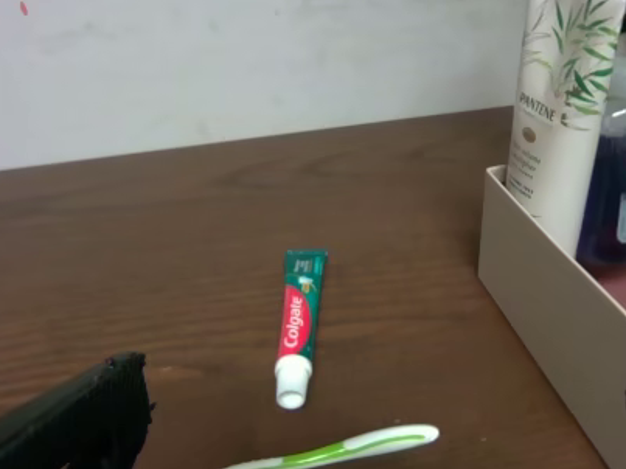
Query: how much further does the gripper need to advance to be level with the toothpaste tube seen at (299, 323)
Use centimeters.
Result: 18.0 centimeters
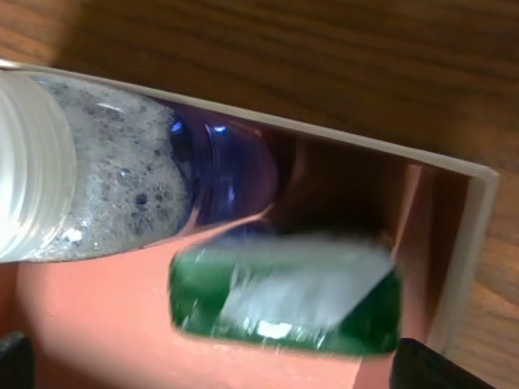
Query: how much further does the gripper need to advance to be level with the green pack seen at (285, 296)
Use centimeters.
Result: 1.1 centimeters
